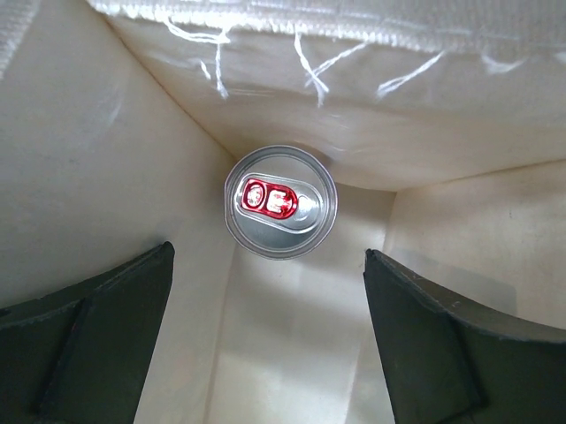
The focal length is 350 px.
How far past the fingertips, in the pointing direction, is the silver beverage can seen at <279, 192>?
The silver beverage can seen at <279, 192> is 2.4 centimetres ahead.
